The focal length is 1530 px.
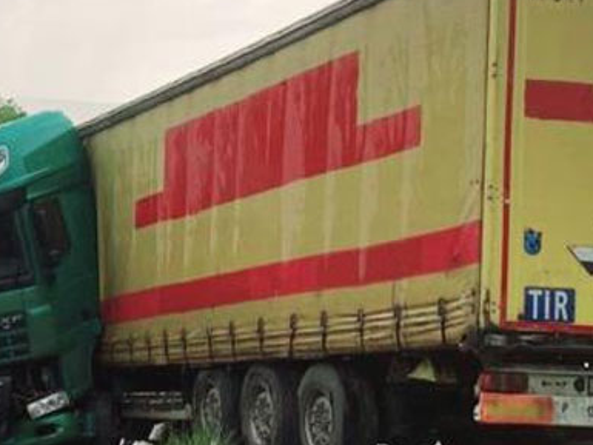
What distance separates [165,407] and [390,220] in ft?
15.7

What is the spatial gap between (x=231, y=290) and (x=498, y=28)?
14.3 ft

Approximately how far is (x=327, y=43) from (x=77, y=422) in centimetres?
444

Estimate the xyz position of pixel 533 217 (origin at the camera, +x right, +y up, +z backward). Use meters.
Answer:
(1.44, 0.03, -9.58)

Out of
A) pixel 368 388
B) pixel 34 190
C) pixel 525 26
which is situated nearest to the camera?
pixel 525 26

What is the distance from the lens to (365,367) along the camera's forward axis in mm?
11388

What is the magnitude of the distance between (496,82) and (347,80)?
2013 millimetres

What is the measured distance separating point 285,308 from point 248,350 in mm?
758

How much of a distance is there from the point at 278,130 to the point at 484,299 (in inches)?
137

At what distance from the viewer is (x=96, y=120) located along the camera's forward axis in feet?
51.6

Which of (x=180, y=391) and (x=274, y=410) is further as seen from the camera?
(x=180, y=391)

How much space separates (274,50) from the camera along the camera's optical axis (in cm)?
1244

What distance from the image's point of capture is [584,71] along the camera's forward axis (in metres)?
9.74

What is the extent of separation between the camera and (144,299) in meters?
14.6

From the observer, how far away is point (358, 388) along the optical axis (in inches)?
442

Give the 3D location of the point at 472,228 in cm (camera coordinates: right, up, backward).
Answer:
(106, -4, -954)

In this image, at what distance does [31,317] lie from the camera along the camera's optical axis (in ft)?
44.2

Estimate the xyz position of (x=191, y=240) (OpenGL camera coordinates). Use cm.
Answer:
(-95, -17, -1387)

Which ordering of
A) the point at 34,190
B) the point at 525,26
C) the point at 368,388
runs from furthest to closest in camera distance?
the point at 34,190
the point at 368,388
the point at 525,26

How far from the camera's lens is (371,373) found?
11.4 metres

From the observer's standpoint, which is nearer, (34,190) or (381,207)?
(381,207)

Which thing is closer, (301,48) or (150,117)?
(301,48)

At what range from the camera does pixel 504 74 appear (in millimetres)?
9466
